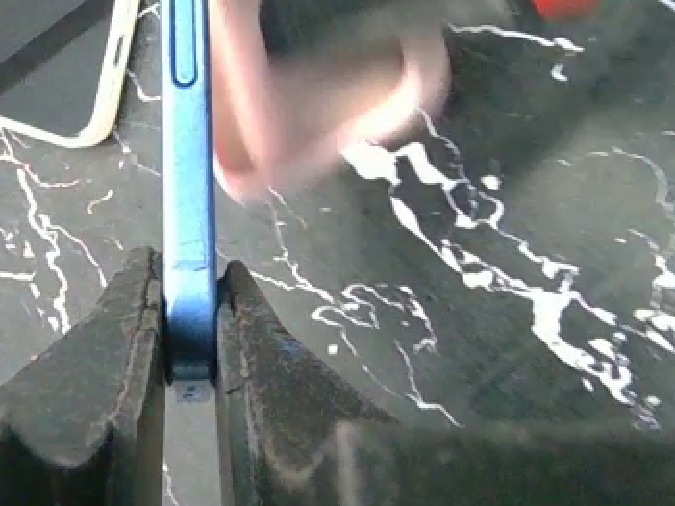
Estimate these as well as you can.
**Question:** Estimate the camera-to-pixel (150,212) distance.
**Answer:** approx. 0.29 meters

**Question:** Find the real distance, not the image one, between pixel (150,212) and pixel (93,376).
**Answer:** approx. 0.21 meters

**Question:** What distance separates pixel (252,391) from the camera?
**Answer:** approx. 0.09 meters

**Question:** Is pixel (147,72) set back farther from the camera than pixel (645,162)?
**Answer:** yes

